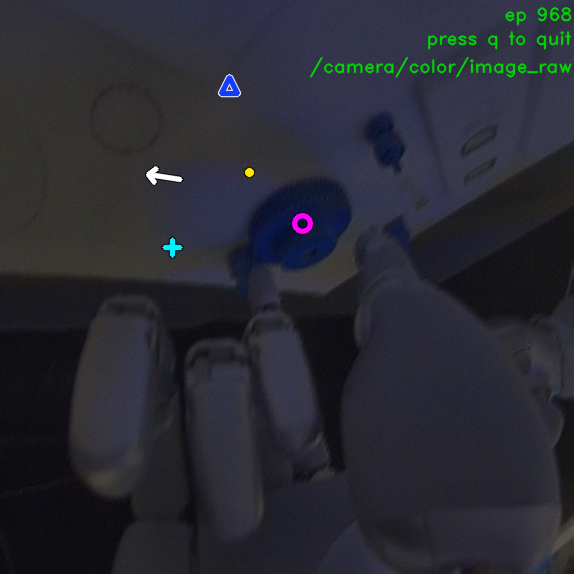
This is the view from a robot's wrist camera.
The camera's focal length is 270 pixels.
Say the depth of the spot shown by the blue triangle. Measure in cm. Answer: 8.1 centimetres
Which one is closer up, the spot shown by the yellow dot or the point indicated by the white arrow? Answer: the point indicated by the white arrow
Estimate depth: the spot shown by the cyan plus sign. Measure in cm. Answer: 14.6 centimetres
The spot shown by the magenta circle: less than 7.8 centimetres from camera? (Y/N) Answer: N
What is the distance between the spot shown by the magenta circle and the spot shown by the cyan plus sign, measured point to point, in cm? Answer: 7.2 centimetres
